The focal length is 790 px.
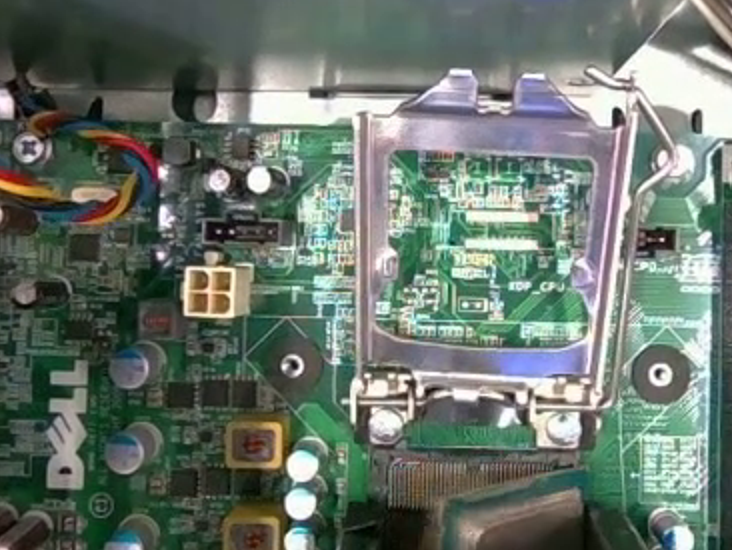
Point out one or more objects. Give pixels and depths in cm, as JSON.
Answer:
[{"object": "socket", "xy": [479, 483], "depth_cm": 15.7}, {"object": "green board", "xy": [61, 335], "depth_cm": 17.2}]

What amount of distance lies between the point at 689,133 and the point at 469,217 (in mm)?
49

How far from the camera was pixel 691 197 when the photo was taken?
0.517 ft

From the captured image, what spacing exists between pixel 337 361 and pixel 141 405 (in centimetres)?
4.2

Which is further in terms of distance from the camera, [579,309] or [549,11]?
[579,309]

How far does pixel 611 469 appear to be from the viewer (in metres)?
0.161

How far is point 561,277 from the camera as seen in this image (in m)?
0.161

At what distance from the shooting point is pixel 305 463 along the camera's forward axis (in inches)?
6.33

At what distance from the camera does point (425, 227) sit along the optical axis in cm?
16.4

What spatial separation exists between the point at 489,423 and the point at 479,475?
0.034 feet

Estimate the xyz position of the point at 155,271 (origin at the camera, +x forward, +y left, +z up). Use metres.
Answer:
(0.170, 0.044, 0.001)

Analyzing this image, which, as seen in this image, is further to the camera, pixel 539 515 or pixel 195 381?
pixel 195 381

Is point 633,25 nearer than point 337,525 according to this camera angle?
Yes

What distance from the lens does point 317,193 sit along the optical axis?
166 millimetres

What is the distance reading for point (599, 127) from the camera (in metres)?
0.130

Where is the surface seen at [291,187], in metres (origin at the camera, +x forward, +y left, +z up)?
(0.166, 0.015, 0.018)

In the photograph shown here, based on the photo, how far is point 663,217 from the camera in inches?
6.23

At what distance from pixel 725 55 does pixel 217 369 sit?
128 millimetres
